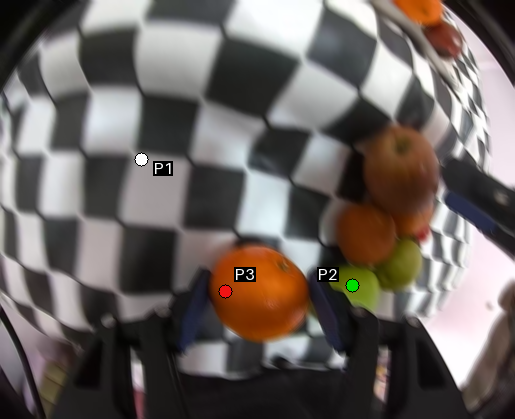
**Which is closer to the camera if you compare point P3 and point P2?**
point P3

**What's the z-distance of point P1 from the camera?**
It's roughly 9 cm from the lens.

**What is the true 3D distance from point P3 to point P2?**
10 cm

